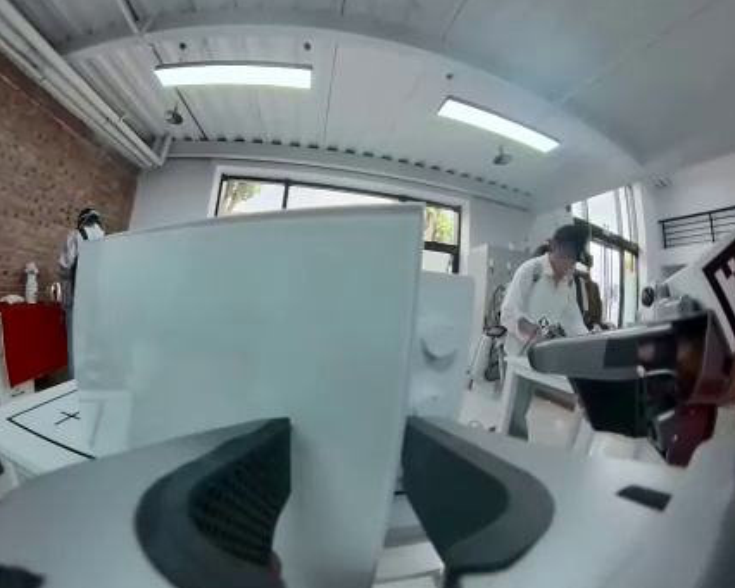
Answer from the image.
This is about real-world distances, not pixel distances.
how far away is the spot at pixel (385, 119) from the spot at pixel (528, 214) approximately 288.5 cm
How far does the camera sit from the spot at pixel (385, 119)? approximately 238.4 cm
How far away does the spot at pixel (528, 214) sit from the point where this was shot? approximately 384.9 cm
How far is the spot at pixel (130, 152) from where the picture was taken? approximately 203.4 cm
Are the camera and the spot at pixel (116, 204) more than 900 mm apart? yep
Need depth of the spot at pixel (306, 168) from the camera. approximately 301.3 cm
